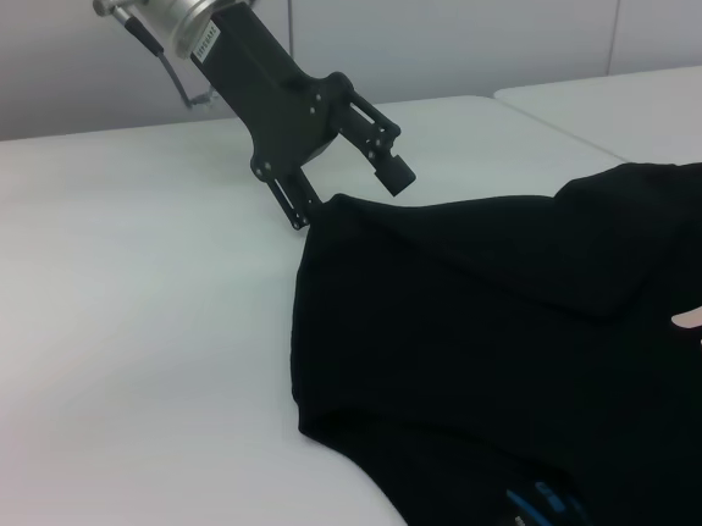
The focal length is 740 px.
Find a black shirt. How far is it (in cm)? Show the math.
Pixel: (490, 349)
Edges: (293, 344), (700, 344)
Span in pixels = 700 - 293 = 407 px
Real span ≈ 20.0 cm
Distance from the camera = focal length * real span / span in pixels = 740 * 20.0 / 407 = 36.4 cm
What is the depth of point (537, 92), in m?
0.80
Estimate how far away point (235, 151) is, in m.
0.63
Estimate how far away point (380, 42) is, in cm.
80.5
